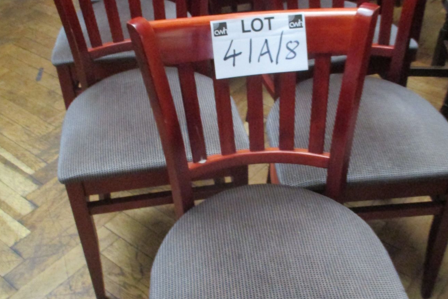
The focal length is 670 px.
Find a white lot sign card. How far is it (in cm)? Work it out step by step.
Pixel: (259, 45)
Opposite edges: (212, 49), (306, 40)
Apparent span = √((306 - 212)² + (49 - 40)²) = 94 px
Physical span ≈ 16.6 cm
Distance = focal length × physical span / apparent span = 670 × 16.6 / 94 = 118.3 cm
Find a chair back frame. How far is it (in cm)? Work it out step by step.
Pixel: (199, 48)
Opposite edges: (152, 107), (362, 88)
Apparent span = √((362 - 152)² + (107 - 88)²) = 211 px
Physical span ≈ 39.1 cm
Distance = focal length × physical span / apparent span = 670 × 39.1 / 211 = 124.2 cm
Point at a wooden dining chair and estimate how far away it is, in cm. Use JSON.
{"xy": [121, 98], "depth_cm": 161.0}
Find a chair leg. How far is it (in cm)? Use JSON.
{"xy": [87, 237], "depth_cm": 157.7}
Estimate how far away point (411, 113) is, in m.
1.551
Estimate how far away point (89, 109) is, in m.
1.592
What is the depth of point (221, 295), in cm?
116.5
